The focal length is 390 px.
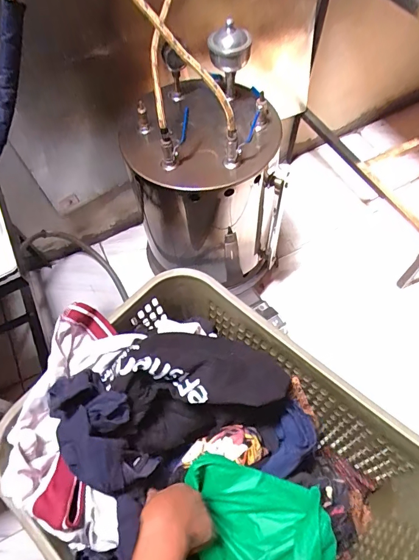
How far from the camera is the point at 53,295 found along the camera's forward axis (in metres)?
1.451

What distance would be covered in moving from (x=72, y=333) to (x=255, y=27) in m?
0.984

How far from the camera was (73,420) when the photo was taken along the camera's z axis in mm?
508

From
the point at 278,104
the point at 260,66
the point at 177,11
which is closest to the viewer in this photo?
the point at 177,11

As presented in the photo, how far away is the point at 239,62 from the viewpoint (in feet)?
2.717

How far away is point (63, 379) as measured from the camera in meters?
0.562

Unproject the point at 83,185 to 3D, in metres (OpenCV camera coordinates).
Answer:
(-0.404, -0.302, 1.251)

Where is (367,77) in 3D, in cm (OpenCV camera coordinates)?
(58.9, -75.2, 145.2)

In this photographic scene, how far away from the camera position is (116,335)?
0.602 meters

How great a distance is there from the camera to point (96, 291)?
1426mm

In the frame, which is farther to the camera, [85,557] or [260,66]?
[260,66]

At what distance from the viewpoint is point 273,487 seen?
531 mm

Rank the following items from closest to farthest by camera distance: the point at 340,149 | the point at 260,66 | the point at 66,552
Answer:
the point at 66,552, the point at 260,66, the point at 340,149

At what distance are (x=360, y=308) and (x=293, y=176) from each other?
0.569 metres

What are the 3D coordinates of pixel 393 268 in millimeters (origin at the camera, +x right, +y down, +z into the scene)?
(624, -38, 1324)

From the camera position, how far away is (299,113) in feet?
4.482

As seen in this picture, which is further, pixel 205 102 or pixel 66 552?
pixel 205 102

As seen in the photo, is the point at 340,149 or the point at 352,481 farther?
the point at 340,149

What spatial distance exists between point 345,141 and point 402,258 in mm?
608

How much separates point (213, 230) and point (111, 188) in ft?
1.195

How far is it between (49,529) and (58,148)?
3.112 feet

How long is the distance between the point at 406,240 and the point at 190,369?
1.090m

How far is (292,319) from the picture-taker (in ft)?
4.491
